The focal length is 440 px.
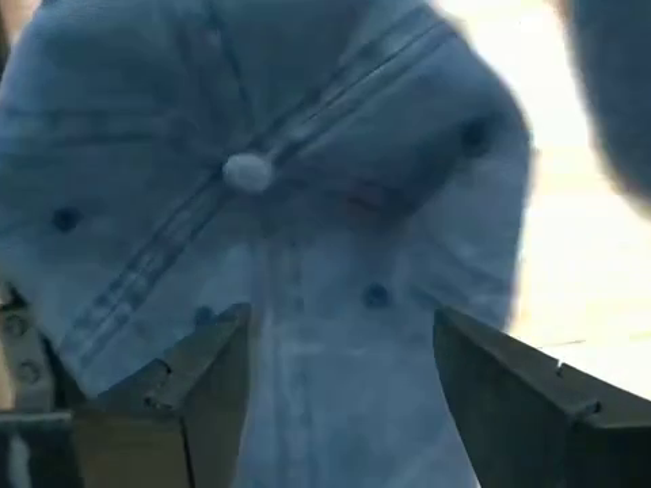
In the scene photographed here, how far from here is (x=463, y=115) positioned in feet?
0.464

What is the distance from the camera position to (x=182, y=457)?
0.060m

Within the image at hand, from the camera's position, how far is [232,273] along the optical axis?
0.512ft

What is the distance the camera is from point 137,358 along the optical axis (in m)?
0.152

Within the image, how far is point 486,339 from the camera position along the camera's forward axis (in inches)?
3.39

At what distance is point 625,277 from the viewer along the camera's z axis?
0.215m

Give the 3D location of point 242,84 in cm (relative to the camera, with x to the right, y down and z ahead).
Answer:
(-2.6, -5.0, 13.8)

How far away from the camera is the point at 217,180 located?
150mm

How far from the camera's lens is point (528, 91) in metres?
0.199

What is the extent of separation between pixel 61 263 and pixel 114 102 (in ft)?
0.193

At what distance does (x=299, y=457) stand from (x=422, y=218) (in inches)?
3.88

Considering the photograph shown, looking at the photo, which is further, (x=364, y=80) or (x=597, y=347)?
(x=597, y=347)

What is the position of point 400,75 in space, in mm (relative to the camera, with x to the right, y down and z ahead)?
(23, -52, 137)

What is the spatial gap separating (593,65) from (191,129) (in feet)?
0.539

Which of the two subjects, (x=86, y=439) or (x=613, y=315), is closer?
(x=86, y=439)

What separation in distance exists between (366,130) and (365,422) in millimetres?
106
